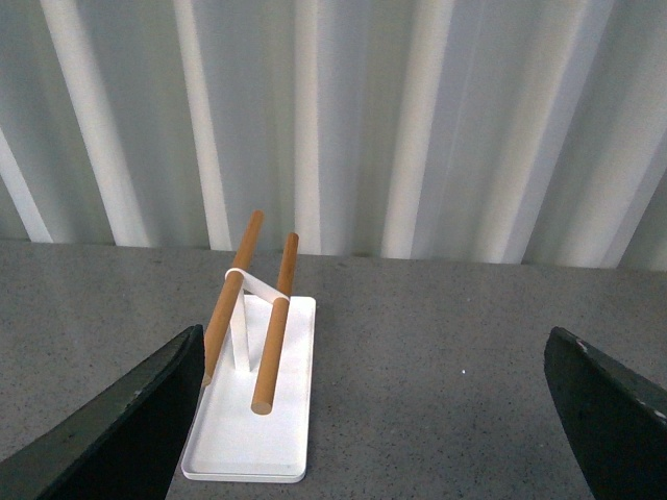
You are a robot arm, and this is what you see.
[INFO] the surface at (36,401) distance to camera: 42.3 centimetres
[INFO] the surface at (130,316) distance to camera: 53.9 centimetres
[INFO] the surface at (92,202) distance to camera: 68.2 centimetres
